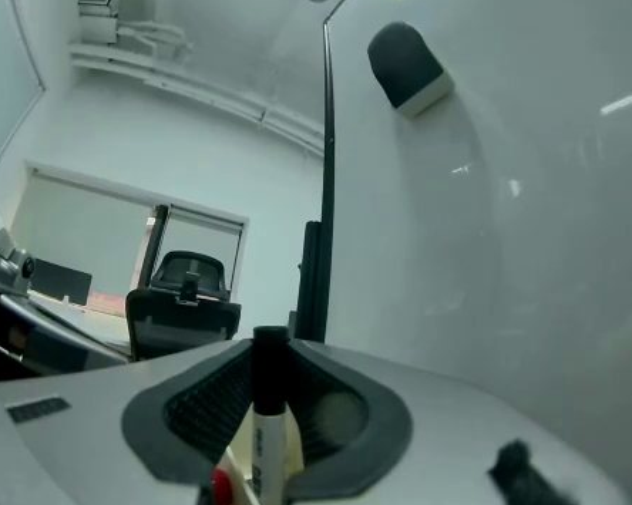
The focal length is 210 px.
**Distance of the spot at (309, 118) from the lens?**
roughly 79.0 inches

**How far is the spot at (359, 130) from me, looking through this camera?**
roughly 9.1 inches

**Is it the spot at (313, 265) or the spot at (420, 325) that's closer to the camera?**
the spot at (420, 325)

